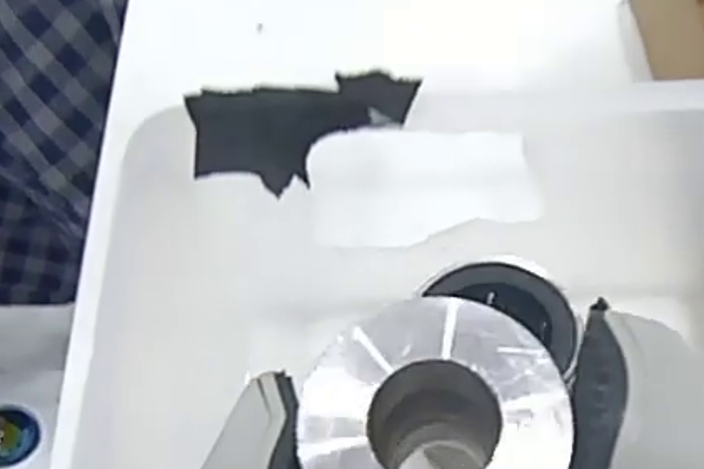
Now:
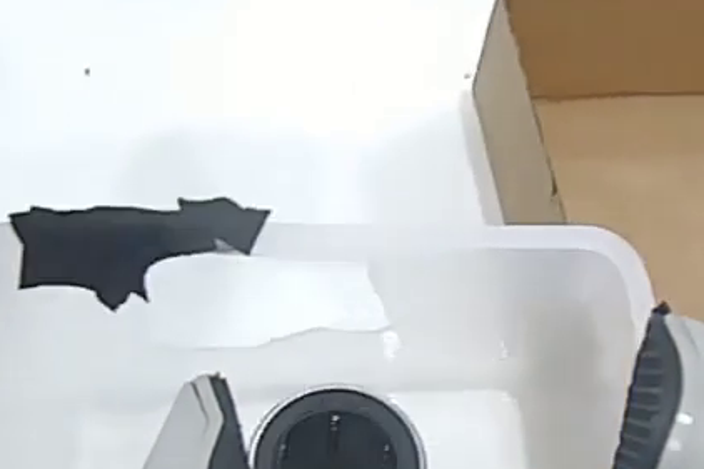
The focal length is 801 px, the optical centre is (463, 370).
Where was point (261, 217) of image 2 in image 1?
[412, 88]
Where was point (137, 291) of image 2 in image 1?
[299, 174]
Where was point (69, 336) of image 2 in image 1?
[239, 230]
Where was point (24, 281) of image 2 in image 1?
[198, 169]
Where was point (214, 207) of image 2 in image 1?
[369, 81]
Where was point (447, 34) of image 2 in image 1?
out of view
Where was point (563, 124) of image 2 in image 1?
out of view
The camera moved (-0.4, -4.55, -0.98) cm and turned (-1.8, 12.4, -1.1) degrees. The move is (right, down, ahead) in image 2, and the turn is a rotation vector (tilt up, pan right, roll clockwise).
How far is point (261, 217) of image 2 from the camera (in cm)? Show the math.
Same point in image 1: (412, 88)
Lens distortion: small
With the camera's turn undone = (412, 88) rotated by (1.8, -12.4, 1.1) degrees = (237, 45)
Parallax in y = 45 − 217 = -172 px
Pixels from centre = 45 − 370 = -325 px
Depth = (focal length × move down − pixels from centre × move ahead) / parallax = (801 × (-4.55) − (-325) × (-0.98)) / (-172) = (-3644.55 − 318.5) / (-172) = -3963.05 / (-172) = 23.0 cm
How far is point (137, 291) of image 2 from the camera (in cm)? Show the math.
Same point in image 1: (299, 174)
Lens distortion: small
With the camera's turn undone = (299, 174) rotated by (1.8, -12.4, 1.1) degrees = (109, 127)
Parallax in y = 127 − 291 = -164 px
Pixels from centre = 127 − 370 = -243 px
Depth = (focal length × move down − pixels from centre × move ahead) / parallax = (801 × (-4.55) − (-243) × (-0.98)) / (-164) = (-3644.55 − 238.14) / (-164) = -3882.69 / (-164) = 23.7 cm
